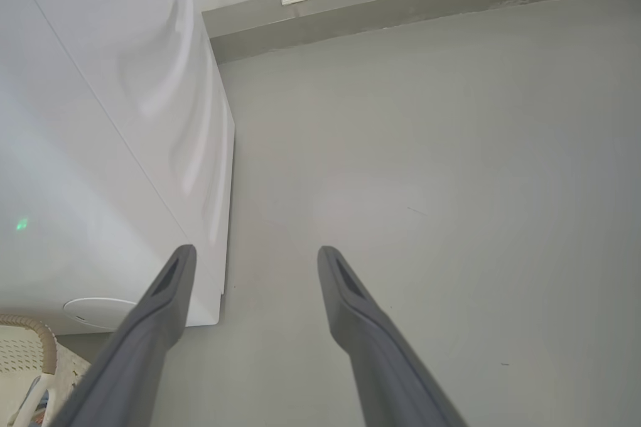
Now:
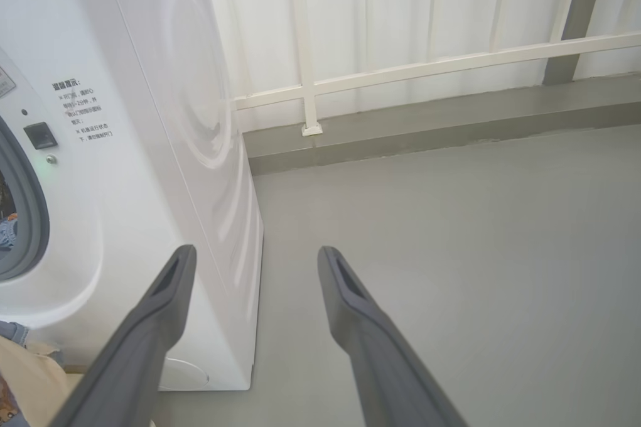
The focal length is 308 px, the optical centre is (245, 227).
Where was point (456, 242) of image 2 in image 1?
[479, 128]
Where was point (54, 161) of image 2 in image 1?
out of view
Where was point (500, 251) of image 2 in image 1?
[533, 137]
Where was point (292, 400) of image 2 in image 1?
[273, 336]
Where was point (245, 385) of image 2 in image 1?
[213, 320]
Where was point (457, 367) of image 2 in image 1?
[482, 284]
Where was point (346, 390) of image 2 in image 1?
hidden
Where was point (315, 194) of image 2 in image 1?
[299, 81]
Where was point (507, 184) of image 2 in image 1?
[540, 55]
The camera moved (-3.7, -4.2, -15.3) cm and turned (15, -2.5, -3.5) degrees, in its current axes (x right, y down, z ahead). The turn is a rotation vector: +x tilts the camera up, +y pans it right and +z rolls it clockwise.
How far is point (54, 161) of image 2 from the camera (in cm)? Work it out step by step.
In image 1: out of view, so can't triangulate
Depth ≈ 29.2 cm
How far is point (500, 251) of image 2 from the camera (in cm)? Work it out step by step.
In image 1: (533, 137)
Lens distortion: too large to triangulate
Depth ≈ 65.0 cm
